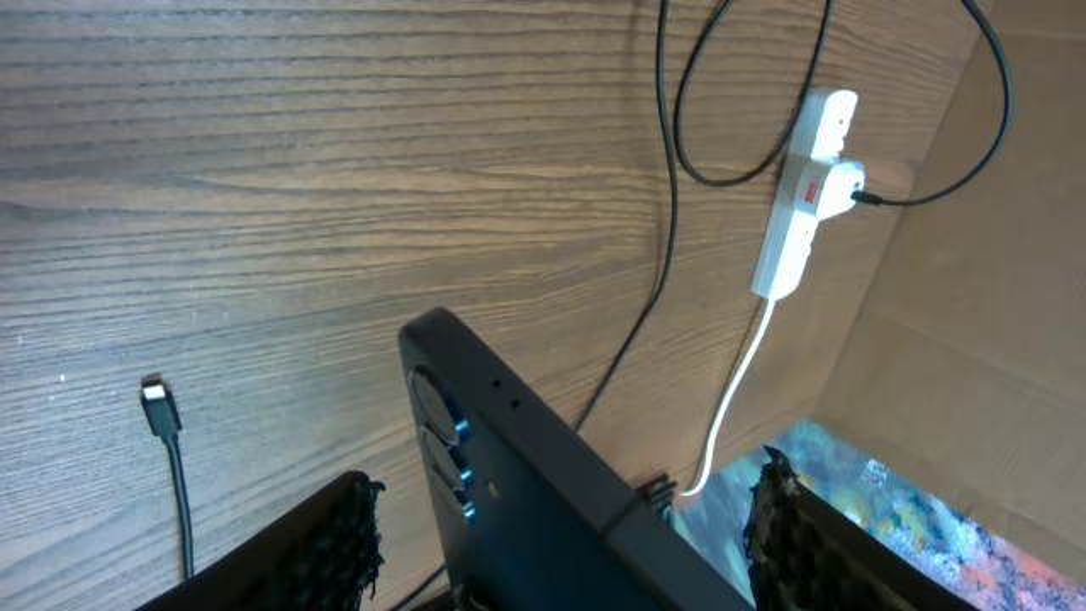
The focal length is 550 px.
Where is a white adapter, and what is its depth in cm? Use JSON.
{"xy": [820, 179], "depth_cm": 47.8}
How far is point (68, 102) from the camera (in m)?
0.19
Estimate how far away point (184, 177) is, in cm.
22.5
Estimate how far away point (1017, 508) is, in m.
0.73
